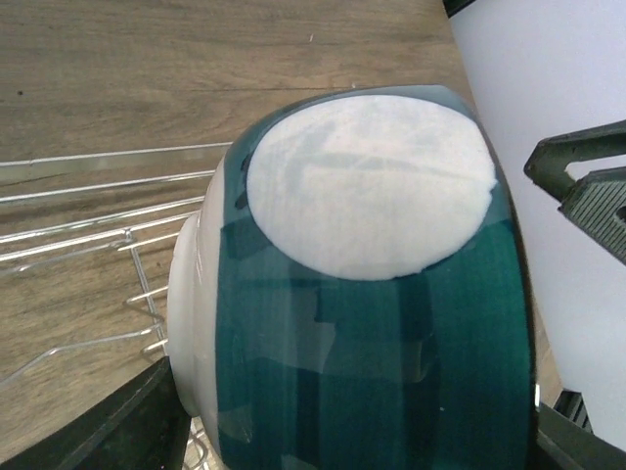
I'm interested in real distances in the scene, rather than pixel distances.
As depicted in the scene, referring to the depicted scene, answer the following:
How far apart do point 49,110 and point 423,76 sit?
46.1 cm

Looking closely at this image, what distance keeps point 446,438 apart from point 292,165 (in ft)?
0.164

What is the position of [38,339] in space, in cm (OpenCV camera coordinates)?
(-15.3, 5.5, 20.8)

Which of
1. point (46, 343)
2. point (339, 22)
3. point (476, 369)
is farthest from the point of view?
point (339, 22)

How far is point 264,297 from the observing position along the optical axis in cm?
6.2

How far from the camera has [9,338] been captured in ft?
0.657

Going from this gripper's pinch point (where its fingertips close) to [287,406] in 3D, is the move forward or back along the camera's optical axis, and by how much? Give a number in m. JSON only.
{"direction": "back", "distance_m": 0.034}

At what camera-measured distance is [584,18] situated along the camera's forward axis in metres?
0.552

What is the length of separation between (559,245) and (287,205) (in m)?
0.710

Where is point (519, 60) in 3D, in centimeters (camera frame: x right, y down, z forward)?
(33.2, -29.1, 62.1)

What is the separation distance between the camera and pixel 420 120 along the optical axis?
70mm

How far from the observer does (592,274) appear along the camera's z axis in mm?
620

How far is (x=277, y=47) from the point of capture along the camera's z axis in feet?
1.201

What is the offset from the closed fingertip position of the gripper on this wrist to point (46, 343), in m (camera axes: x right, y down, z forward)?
(-0.151, 0.023, 0.115)

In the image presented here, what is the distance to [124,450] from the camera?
6.3 cm

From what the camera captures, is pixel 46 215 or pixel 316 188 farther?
pixel 46 215

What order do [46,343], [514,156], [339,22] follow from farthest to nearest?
[514,156], [339,22], [46,343]

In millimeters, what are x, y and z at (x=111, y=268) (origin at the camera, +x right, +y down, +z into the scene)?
(-128, 19, 238)

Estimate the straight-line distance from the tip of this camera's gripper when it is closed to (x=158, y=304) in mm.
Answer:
190

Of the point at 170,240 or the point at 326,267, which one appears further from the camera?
the point at 170,240

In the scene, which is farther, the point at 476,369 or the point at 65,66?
the point at 65,66

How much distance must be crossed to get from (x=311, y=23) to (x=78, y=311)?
0.353m

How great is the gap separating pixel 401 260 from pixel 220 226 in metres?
0.032

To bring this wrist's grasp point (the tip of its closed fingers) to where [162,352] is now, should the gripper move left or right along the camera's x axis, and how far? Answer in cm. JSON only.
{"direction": "left", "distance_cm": 10.1}

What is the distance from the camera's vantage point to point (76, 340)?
21.9 cm

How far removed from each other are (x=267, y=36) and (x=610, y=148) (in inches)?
12.26

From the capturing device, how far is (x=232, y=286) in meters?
0.065
